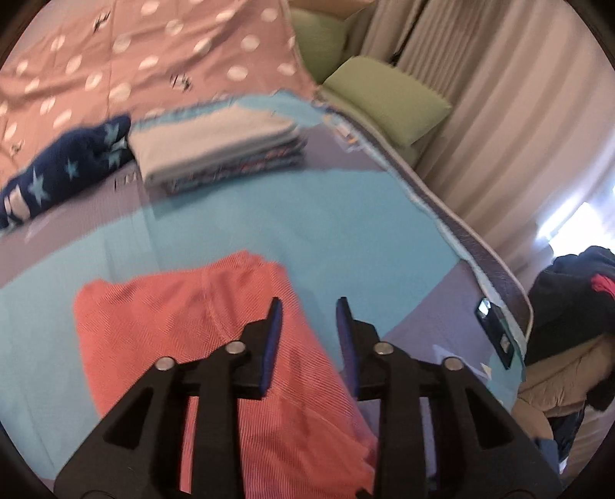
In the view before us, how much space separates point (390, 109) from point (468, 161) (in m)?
0.447

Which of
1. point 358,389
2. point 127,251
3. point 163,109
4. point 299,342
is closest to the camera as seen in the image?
point 358,389

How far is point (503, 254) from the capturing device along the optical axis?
82.9 centimetres

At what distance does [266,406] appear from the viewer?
0.456 feet

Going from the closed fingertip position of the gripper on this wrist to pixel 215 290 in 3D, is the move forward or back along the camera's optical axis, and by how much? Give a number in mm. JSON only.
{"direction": "forward", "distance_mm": 62}

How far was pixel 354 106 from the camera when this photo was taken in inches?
33.41

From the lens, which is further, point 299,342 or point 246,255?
point 246,255

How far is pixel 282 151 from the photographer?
1.058 feet

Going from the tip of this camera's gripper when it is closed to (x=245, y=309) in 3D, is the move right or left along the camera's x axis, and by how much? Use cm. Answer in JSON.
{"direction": "left", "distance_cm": 5.2}

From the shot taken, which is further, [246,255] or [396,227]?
[396,227]

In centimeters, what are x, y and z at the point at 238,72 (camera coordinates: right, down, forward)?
(-23.4, -58.5, 62.7)

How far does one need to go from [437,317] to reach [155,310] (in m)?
0.323

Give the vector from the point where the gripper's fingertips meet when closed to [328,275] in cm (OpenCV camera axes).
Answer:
(2.2, -0.2, 11.4)

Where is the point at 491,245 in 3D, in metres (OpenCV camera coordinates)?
(0.876, 0.012, 0.872)

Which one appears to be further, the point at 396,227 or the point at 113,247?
the point at 396,227

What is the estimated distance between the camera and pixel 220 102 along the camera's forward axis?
1.778 ft

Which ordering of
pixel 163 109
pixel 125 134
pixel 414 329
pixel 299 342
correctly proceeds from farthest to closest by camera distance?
pixel 163 109, pixel 125 134, pixel 414 329, pixel 299 342

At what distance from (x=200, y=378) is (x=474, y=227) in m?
1.215

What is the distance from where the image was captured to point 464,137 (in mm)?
799

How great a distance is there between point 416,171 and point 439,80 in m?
0.495

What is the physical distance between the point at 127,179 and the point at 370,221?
359 mm

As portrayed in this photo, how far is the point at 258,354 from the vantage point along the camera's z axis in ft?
0.247

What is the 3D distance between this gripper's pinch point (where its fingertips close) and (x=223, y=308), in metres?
0.092

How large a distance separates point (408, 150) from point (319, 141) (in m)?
0.534

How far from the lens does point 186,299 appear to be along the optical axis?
0.182 m

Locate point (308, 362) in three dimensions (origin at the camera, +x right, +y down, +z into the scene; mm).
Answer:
(0, 88, 160)

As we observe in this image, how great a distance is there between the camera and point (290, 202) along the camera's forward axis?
0.293 m
